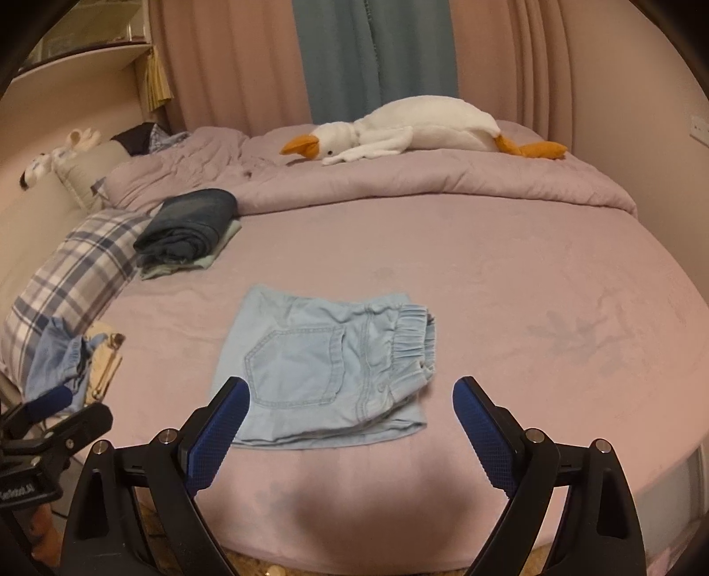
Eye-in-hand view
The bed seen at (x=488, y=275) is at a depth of 37.2 cm.
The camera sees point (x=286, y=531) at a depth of 17.2 cm.
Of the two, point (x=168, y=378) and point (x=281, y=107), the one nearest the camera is point (x=168, y=378).
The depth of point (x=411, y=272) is 40.2 cm.
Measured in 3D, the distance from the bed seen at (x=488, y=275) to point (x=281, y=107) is 133.9 cm.
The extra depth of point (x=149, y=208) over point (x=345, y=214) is 9.0 cm.
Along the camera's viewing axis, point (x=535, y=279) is 34.8 cm out.
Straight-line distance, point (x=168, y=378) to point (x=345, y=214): 46.6 cm.
